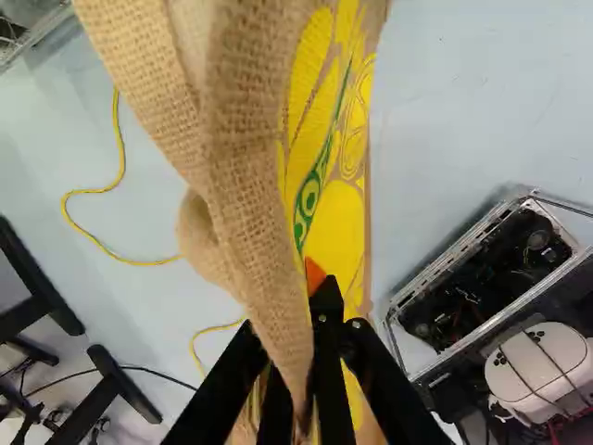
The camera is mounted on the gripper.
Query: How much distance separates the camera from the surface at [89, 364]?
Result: 1115 millimeters
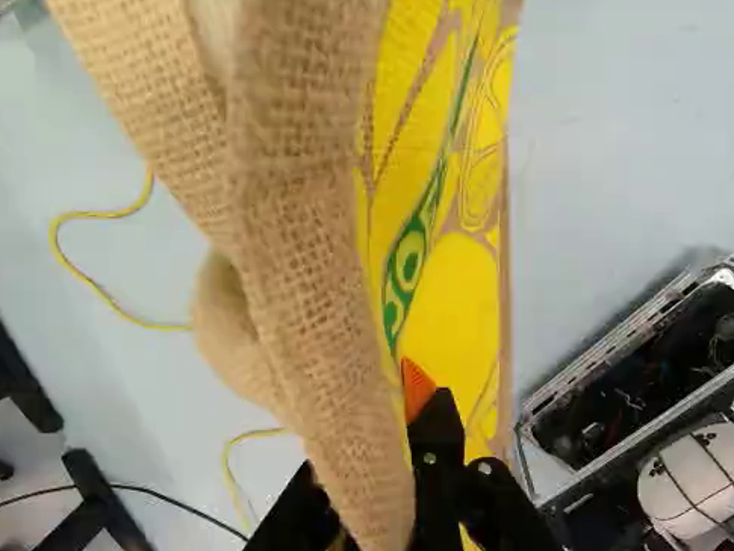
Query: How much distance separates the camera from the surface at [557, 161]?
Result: 684 millimeters
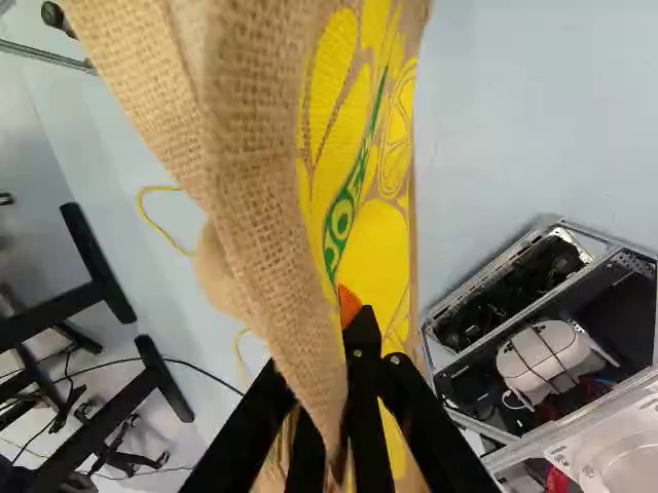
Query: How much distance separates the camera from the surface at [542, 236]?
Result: 709 millimeters
